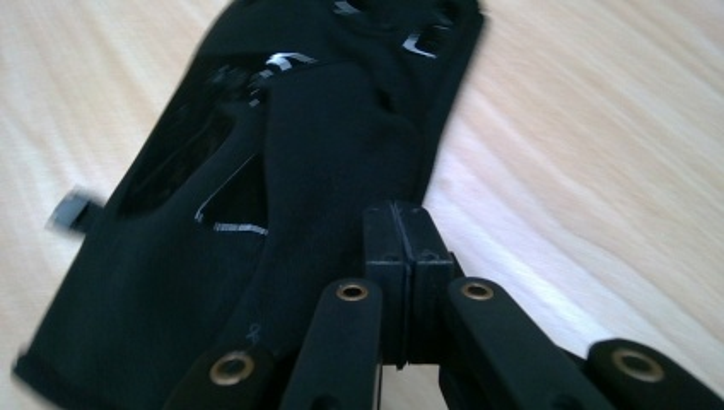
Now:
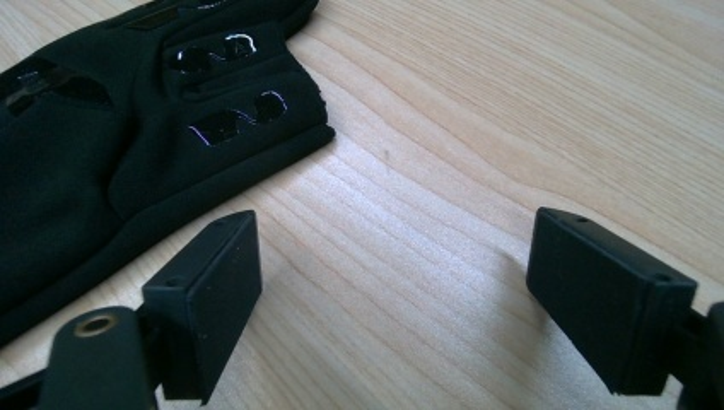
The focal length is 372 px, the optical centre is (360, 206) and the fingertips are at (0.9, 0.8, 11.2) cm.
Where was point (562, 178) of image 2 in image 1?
[612, 233]
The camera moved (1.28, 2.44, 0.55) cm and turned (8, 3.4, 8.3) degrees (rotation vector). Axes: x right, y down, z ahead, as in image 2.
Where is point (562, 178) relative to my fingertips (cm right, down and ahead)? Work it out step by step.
In image 1: (612, 233)
Lens distortion: small
With the camera's turn undone = (612, 233) rotated by (-8, -3.4, -8.3) degrees = (589, 249)
Parallax in y = 249 − 178 = 71 px
Pixels from centre = 249 − 206 = 43 px
Depth = (focal length × move down − pixels from centre × move ahead) ÷ parallax = (372 × 2.44 − 43 × 0.55) ÷ 71 = (907.68 − 23.65) ÷ 71 = 884.03 ÷ 71 = 12.5 cm
Right of the camera = (x − centre x) × depth ÷ focal length = (562 − 360) × 12.5 ÷ 372 = 6.8 cm
Down from the camera = (y − centre y) × depth ÷ focal length = (178 − 206) × 12.5 ÷ 372 = -0.9 cm
From the fingertips = (right, down, depth) − fingertips = (6.8, -0.9, 12.5) − (0.9, 0.8, 11.2) = (5.9, -1.7, 1.3) cm
Would the fingertips close on that exact spot? no
